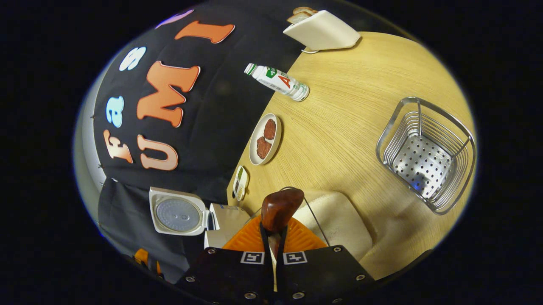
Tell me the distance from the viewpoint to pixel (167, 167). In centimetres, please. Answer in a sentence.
The depth of pixel (167, 167) is 75.0 cm.

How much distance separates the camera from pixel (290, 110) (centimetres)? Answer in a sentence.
The estimated depth of pixel (290, 110) from the camera is 43.0 cm.

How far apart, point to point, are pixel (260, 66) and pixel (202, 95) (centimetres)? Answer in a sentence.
A straight line from pixel (260, 66) to pixel (202, 95) would be 40.7 cm long.

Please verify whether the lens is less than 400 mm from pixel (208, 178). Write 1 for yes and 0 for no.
0

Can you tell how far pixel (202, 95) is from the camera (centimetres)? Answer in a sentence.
The estimated depth of pixel (202, 95) from the camera is 54.4 cm.

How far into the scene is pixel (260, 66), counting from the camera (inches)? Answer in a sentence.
Pixel (260, 66) has a depth from the camera of 11.3 in.

